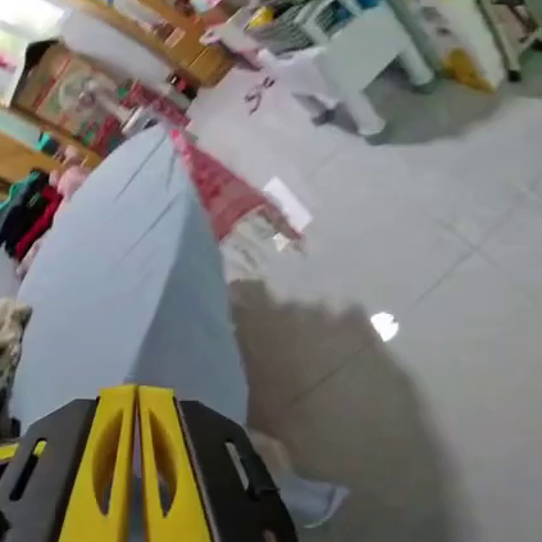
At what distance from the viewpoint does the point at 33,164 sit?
112.72 inches

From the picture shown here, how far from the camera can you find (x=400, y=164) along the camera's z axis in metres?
1.86

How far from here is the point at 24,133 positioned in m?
2.77

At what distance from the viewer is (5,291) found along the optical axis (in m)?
1.91

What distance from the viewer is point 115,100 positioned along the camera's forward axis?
2.87 meters

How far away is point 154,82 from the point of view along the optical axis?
3229 mm

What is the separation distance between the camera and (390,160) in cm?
190.8

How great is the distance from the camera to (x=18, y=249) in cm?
211.0

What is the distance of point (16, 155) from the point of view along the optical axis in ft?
9.03
